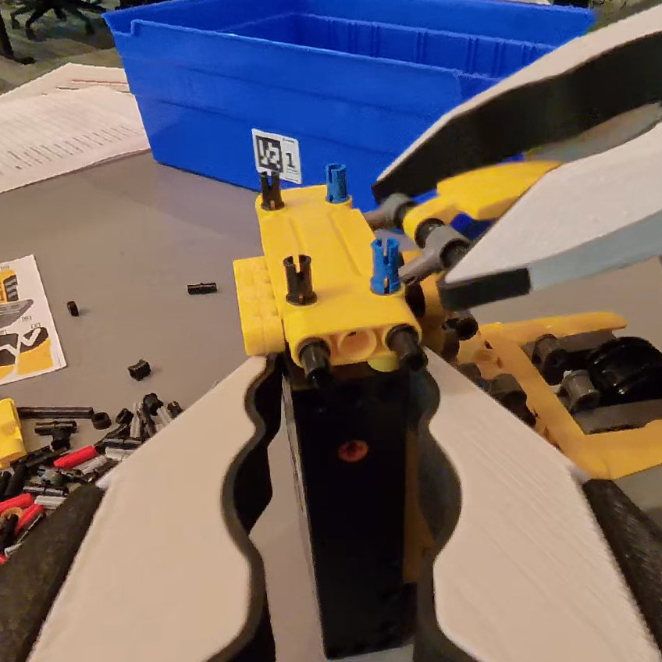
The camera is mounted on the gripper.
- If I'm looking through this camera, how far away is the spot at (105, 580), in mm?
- 75 mm
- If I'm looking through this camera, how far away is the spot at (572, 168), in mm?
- 114 mm
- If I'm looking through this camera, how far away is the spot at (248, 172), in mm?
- 477 mm
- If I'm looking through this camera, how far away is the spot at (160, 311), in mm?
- 349 mm
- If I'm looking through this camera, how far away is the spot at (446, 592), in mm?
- 72 mm
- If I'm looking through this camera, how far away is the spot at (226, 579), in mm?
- 75 mm
